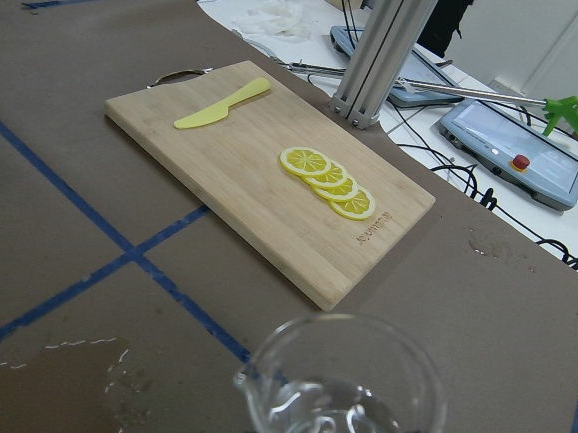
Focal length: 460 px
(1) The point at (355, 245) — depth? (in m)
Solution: Roughly 0.471 meters
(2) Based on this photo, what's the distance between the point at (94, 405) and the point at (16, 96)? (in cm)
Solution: Roughly 34.8 centimeters
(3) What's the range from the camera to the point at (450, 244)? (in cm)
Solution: Roughly 54.5 centimeters
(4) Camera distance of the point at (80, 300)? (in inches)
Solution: Roughly 14.3 inches
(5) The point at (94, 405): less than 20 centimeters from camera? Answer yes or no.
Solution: No
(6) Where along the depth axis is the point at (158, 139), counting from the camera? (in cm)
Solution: Roughly 49.0 centimeters
